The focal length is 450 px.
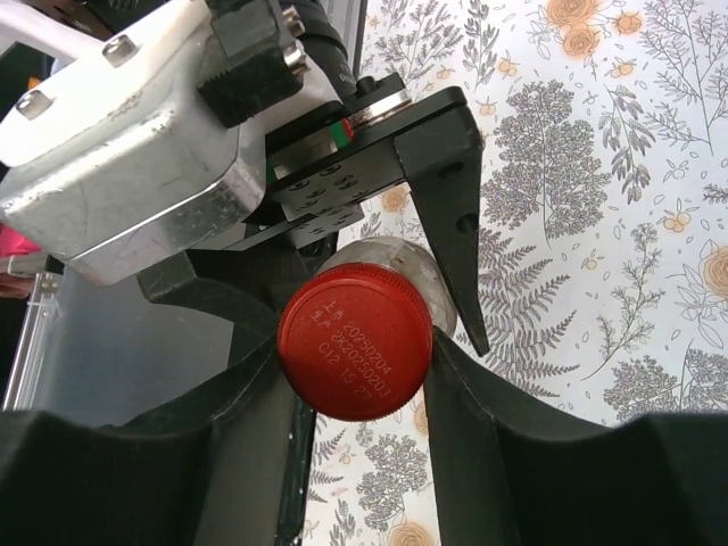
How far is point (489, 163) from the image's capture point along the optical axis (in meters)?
0.418

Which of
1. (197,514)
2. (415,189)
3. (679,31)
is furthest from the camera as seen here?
(679,31)

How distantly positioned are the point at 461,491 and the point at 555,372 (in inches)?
11.65

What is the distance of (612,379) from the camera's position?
0.333 m

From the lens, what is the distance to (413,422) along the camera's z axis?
0.394m

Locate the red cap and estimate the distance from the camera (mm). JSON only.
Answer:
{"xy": [355, 330], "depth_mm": 115}

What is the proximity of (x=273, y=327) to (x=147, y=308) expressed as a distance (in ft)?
1.599

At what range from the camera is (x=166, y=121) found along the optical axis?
67 millimetres

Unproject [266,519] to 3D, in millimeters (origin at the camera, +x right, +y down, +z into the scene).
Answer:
(-22, 55, 101)

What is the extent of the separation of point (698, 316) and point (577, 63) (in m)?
0.243

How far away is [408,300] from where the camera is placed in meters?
0.114

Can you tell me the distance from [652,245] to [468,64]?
25.2cm

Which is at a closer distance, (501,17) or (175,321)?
(501,17)

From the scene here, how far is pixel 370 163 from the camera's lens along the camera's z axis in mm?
128

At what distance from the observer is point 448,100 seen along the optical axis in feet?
0.372

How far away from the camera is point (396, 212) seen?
1.480ft

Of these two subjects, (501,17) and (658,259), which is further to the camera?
(501,17)

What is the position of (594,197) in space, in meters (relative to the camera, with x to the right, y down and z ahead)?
(0.191, -0.067, 0.368)
